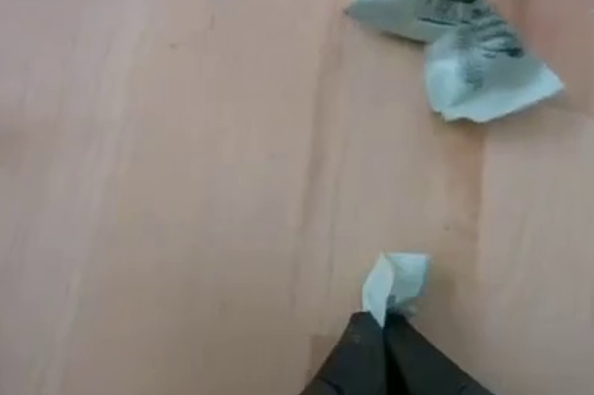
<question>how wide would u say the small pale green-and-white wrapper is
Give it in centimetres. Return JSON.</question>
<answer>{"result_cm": 1.1}</answer>
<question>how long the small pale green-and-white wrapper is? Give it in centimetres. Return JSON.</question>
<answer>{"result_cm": 1.5}</answer>
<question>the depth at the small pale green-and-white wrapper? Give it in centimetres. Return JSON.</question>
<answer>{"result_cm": 9.8}</answer>
